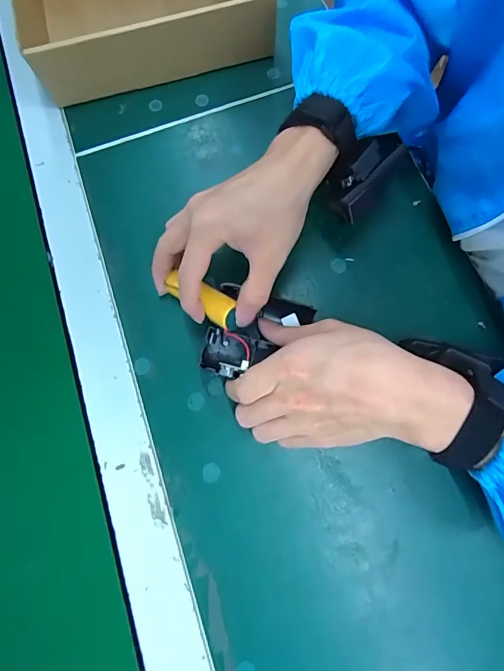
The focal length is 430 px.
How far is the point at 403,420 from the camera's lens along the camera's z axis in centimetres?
28.0

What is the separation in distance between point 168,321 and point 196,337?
2.8 cm

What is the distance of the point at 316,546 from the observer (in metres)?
0.340

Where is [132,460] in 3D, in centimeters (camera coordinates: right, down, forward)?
(-9.1, 8.6, 34.7)

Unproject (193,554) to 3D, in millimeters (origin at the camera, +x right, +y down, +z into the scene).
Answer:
(-42, 145, 341)

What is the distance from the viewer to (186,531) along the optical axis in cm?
34.3

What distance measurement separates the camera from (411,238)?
36.9cm

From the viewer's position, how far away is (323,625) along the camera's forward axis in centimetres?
33.5

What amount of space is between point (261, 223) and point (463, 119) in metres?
0.174

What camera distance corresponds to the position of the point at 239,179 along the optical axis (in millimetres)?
276

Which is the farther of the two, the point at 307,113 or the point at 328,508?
the point at 328,508

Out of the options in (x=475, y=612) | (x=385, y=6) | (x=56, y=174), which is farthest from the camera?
(x=56, y=174)

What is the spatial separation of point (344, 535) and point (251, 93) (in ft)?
1.262

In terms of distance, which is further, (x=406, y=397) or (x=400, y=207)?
(x=400, y=207)

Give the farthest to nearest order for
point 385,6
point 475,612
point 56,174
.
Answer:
point 56,174 > point 475,612 > point 385,6

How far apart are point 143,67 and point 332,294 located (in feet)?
0.898

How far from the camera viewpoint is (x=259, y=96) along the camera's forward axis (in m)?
0.383

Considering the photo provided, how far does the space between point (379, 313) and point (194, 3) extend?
1.292 feet

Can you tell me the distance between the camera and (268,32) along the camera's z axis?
0.355 m

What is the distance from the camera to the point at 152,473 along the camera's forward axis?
0.346 m

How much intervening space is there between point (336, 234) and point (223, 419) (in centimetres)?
18.0

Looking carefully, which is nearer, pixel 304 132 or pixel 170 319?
pixel 304 132

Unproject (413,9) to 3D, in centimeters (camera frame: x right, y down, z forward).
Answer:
(11.9, -23.9, 26.7)
